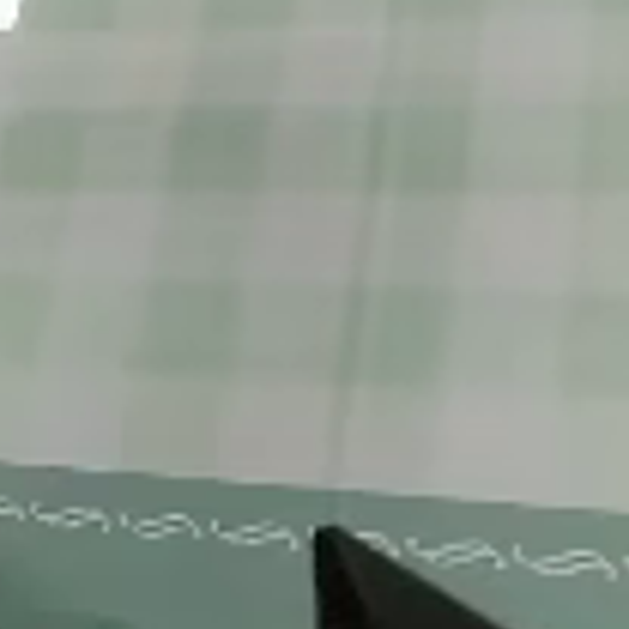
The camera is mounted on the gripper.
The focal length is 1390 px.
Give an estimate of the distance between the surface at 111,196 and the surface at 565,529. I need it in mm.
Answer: They're about 222 millimetres apart.
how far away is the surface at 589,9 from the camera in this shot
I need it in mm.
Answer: Its depth is about 553 millimetres.
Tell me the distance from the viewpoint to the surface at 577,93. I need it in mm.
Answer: 539 millimetres or so.
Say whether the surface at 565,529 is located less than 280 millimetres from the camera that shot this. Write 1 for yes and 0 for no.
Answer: 0
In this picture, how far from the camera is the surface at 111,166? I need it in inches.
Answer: Depth: 22 inches.
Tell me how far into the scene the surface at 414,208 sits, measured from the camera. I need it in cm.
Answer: Approximately 53 centimetres.
